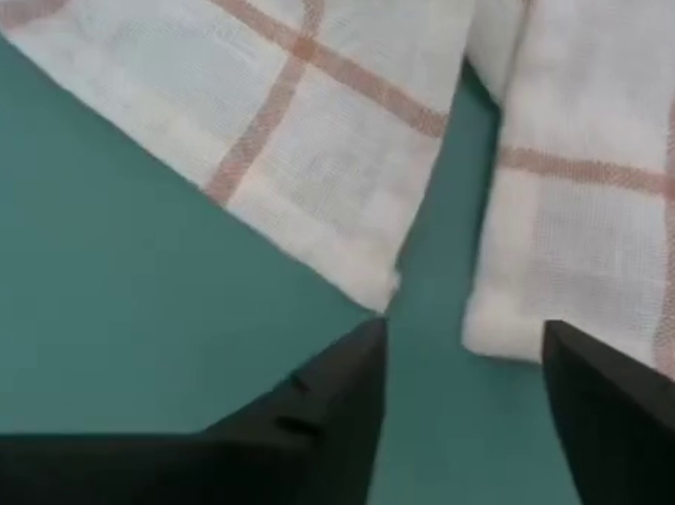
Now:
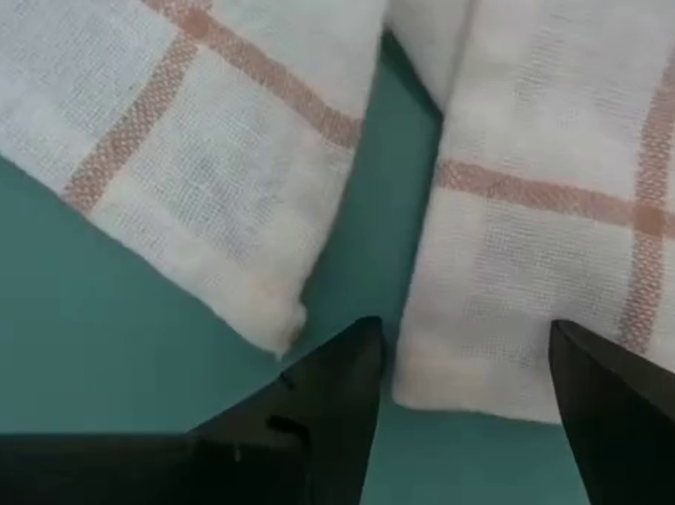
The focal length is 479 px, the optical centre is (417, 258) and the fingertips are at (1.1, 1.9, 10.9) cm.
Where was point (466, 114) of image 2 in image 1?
[521, 107]
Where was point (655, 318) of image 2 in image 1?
out of view
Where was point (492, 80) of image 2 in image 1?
[541, 79]
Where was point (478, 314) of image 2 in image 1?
[537, 272]
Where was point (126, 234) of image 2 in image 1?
[255, 218]
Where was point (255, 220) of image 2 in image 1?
[358, 203]
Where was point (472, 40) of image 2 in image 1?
[524, 46]
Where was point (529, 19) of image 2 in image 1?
[571, 28]
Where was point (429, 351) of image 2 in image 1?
[495, 305]
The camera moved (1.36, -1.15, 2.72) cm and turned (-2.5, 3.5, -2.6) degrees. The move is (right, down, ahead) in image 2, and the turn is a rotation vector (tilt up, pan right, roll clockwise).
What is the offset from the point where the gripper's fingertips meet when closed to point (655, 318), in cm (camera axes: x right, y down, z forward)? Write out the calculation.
In image 1: out of view, so can't triangulate
Depth by eye ≈ 11.4 cm
Right of the camera = (x − centre x) × depth ÷ focal length = (655 − 417) × 11.4 ÷ 479 = 5.7 cm
Down from the camera = (y − centre y) × depth ÷ focal length = (318 − 258) × 11.4 ÷ 479 = 1.4 cm
Offset = (right, down, depth) − fingertips = (5.7, 1.4, 11.4) − (1.1, 1.9, 10.9) = (4.6, -0.5, 0.5) cm
Is that point where the fingertips would close? maybe
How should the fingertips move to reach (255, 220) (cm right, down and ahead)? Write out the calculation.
In image 1: (358, 203)
Lens distortion: small
Corrected for the turn = (358, 203) rotated by (2.5, -3.5, 2.6) degrees = (331, 178)
Shift in x = 331 − 255 = 76 px
Pixels from centre = 331 − 417 = -86 px
Depth = (focal length × move right − pixels from centre × move ahead) ÷ shift = (479 × 1.36 − (-86) × 2.72) ÷ 76 = (651.44 − (-233.92)) ÷ 76 = 885.36 ÷ 76 = 11.6 cm
Right of the camera = (x − centre x) × depth ÷ focal length = (255 − 417) × 11.6 ÷ 479 = -3.9 cm
Down from the camera = (y − centre y) × depth ÷ focal length = (220 − 258) × 11.6 ÷ 479 = -0.9 cm
Offset = (right, down, depth) − fingertips = (-3.9, -0.9, 11.6) − (1.1, 1.9, 10.9) = (-5.0, -2.8, 0.7) cm
Is that point where the fingertips would close? no
